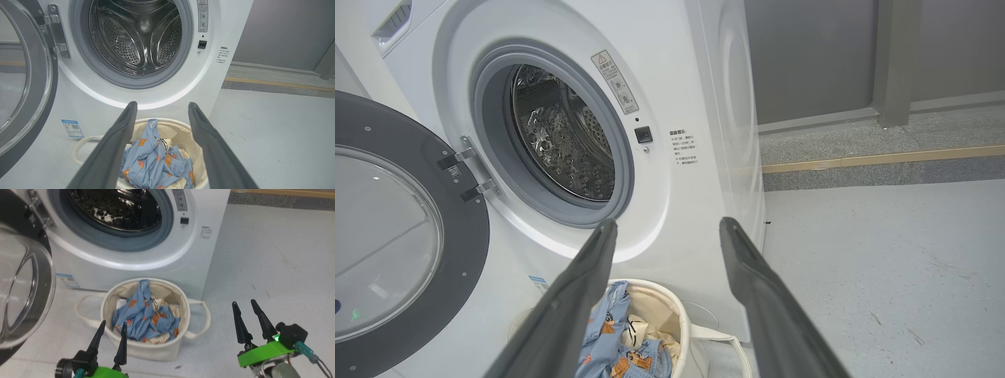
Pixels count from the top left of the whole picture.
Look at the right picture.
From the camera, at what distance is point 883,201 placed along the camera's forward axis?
2.655ft

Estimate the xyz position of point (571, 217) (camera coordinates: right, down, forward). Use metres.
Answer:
(-0.200, 0.065, 0.544)

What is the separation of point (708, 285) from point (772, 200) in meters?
0.618

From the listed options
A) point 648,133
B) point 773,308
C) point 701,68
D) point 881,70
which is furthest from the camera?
point 881,70

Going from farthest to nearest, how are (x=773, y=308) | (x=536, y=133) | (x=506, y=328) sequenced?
(x=506, y=328), (x=536, y=133), (x=773, y=308)

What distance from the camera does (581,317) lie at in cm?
7.2

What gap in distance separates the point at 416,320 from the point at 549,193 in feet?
1.054

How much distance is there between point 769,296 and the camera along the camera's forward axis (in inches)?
2.75

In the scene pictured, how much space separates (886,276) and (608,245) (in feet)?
2.484

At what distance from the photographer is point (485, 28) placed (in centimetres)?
36.9

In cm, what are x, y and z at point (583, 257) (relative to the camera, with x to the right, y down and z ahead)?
(-2.7, 2.3, 8.5)

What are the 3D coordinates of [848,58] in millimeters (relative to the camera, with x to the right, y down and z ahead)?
(734, -521, 1014)

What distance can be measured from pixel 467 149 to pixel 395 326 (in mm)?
338

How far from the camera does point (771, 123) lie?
3.953 feet

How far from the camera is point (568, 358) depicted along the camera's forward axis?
6.3cm

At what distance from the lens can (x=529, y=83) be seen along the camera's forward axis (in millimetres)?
567

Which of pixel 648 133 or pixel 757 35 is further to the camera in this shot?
pixel 757 35

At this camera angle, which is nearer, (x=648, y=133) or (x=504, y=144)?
(x=648, y=133)

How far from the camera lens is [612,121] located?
1.213 feet

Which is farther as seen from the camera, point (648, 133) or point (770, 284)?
point (648, 133)

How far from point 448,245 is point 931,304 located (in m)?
0.976

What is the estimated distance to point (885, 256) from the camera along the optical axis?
63.8cm

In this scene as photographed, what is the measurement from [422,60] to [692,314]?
2.222ft
